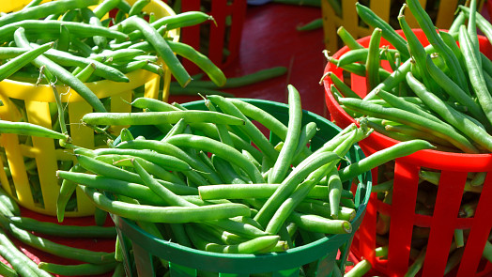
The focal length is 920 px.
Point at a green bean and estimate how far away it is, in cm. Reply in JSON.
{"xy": [165, 210], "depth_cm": 66.5}
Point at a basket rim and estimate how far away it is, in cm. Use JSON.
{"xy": [269, 255], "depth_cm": 64.3}
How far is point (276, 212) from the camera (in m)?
0.679
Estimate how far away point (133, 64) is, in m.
0.853
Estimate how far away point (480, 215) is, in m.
0.798
